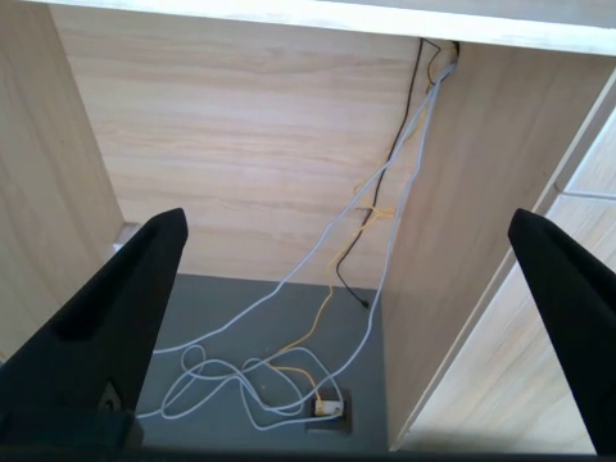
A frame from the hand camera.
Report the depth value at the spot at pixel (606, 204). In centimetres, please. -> Looks like 41.0 cm.
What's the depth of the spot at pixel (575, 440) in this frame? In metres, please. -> It's 0.819 m away.
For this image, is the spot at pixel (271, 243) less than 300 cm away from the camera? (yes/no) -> yes
